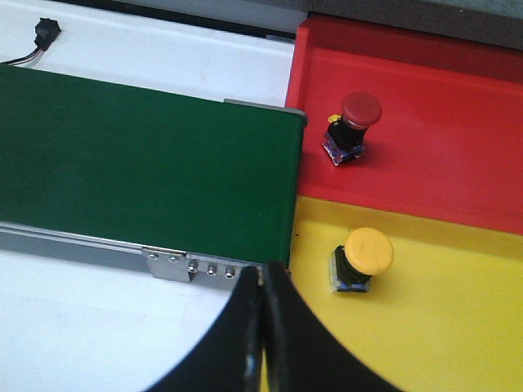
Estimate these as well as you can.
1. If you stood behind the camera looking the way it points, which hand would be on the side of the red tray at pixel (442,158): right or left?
right
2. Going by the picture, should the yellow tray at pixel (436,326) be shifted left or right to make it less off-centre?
left
